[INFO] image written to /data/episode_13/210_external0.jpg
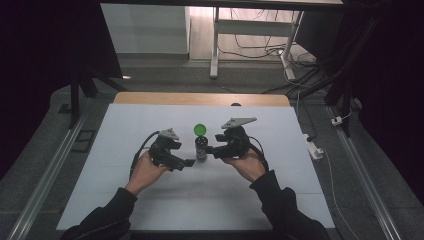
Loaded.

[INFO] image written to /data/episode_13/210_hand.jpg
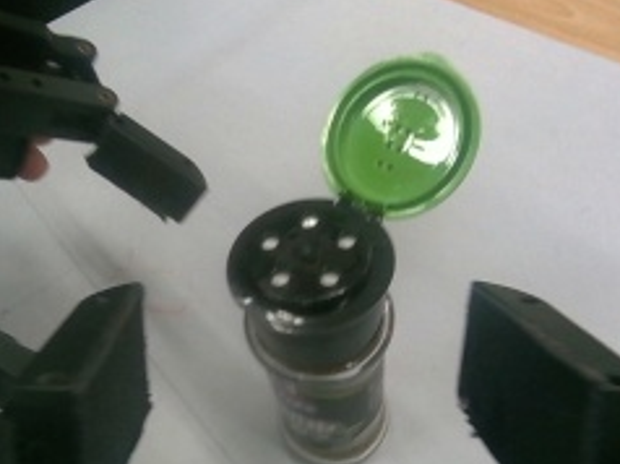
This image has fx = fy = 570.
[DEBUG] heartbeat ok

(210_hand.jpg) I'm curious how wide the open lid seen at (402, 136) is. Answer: about 3.8 centimeters
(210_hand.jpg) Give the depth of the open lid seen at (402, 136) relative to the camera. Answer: about 14.4 centimeters
